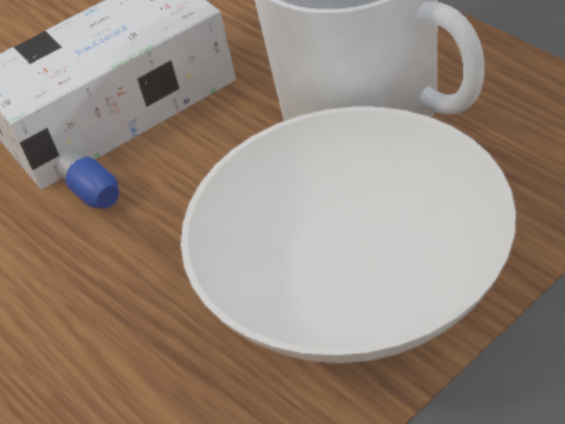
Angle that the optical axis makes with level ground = 46°
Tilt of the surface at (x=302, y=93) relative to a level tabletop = 88°
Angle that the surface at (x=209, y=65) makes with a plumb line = 0°
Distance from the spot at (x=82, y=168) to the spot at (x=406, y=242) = 173mm
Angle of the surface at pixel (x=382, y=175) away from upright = 50°
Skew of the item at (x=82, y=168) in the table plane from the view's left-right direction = 50°
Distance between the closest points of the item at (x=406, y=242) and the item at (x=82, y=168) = 66mm
